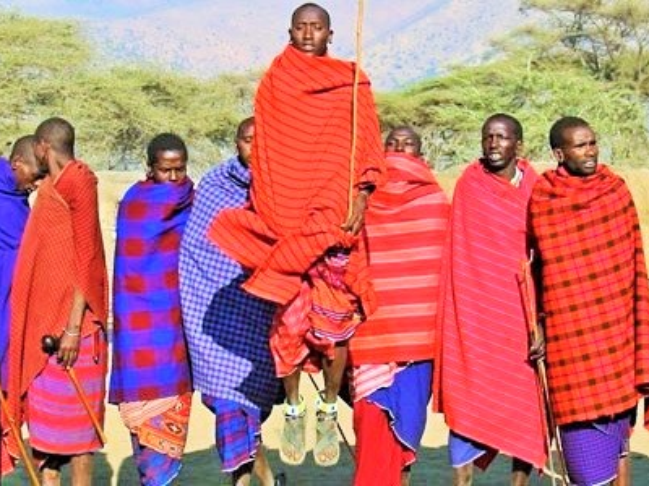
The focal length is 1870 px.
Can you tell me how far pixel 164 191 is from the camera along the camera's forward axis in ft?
22.4

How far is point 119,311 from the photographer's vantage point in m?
6.86

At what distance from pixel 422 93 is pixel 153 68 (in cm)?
554

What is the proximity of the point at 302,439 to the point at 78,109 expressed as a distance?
27.4 m

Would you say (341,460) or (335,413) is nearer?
(335,413)

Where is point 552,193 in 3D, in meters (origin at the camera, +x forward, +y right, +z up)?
(6.19, 0.76, 0.16)

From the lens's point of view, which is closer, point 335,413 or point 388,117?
point 335,413

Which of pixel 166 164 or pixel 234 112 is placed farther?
pixel 234 112

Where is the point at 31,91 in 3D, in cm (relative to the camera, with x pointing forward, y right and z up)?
(3182, -494, 256)

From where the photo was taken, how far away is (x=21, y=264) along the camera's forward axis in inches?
256

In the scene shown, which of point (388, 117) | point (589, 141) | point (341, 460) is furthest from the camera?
point (388, 117)

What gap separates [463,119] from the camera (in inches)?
1321

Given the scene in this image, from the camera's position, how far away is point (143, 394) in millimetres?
6807

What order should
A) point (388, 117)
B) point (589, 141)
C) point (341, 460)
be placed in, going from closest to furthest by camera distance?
1. point (589, 141)
2. point (341, 460)
3. point (388, 117)

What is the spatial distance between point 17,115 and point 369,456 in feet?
85.8

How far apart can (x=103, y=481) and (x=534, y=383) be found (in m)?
2.61

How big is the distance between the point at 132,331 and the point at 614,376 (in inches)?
70.1

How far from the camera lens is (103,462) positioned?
877cm

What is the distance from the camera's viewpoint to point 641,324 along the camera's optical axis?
20.3 ft

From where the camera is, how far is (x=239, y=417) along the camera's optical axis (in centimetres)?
680

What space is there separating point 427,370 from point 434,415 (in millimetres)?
4090

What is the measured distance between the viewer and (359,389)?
248 inches

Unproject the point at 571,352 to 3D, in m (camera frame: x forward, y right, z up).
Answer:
(6.22, 0.83, -0.37)
